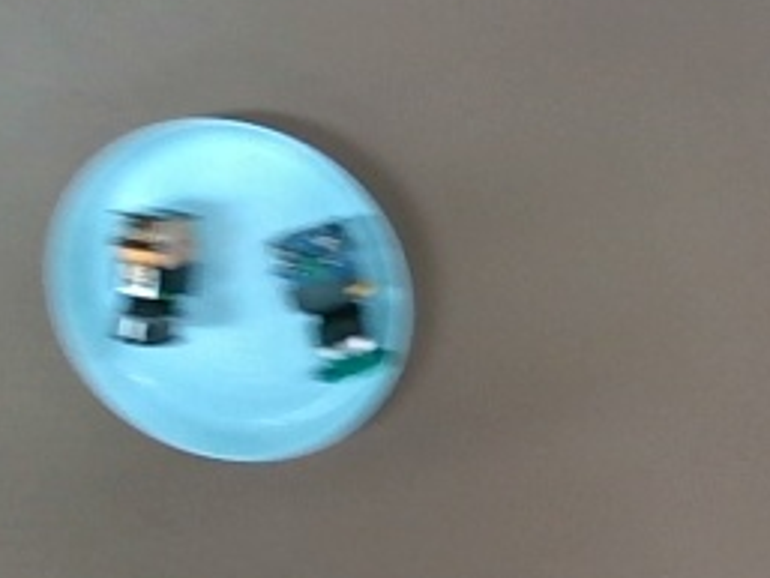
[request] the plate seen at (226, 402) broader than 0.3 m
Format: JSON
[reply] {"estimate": false}
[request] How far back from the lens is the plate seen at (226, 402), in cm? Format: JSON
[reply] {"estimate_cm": 62.4}
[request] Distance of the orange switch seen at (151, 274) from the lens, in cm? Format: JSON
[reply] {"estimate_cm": 58.1}
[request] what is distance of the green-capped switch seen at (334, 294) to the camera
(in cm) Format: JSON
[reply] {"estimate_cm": 57.4}
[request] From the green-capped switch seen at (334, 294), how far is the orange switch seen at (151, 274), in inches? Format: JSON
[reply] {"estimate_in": 3.7}
